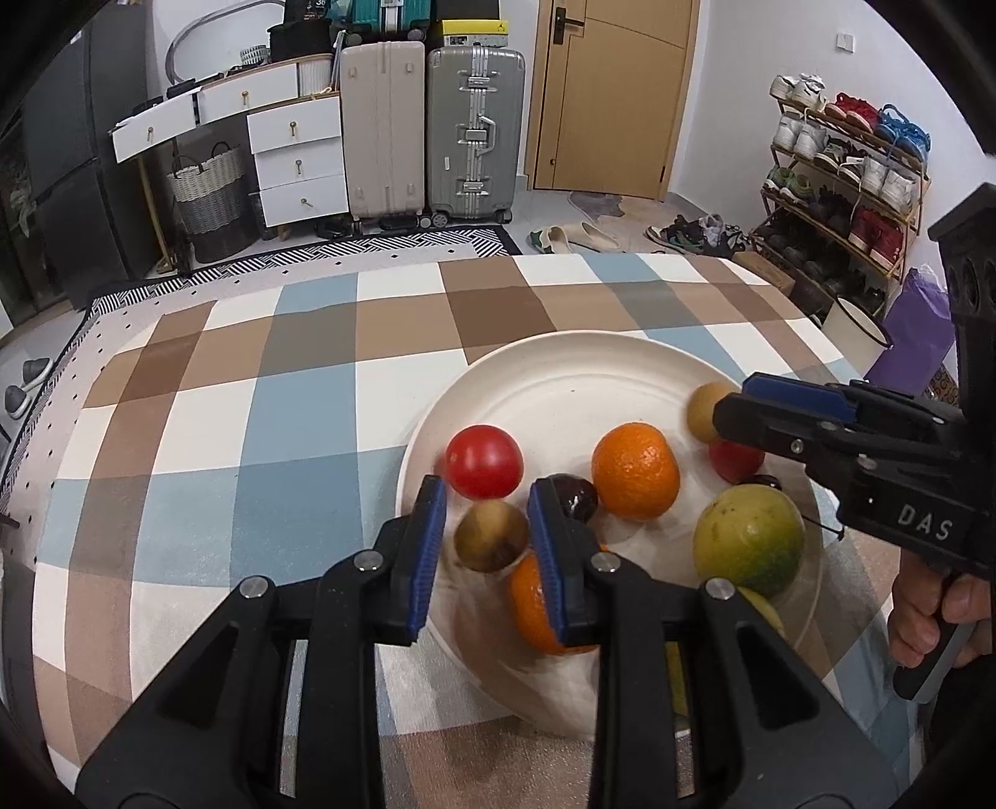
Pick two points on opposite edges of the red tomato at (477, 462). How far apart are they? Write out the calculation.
True size: about 3.6 cm
Opposite edges: (444, 462), (522, 462)
Size in pixels = 522 - 444 = 78 px
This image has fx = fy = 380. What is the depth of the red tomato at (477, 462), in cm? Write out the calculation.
Depth = focal length * true size / size in pixels = 380 * 3.6 / 78 = 17.5 cm
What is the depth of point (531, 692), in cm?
11.5
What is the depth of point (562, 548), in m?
0.084
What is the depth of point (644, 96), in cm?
193.1
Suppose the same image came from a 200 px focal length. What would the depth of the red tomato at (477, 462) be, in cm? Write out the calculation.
Depth = focal length * true size / size in pixels = 200 * 3.6 / 78 = 9.2 cm
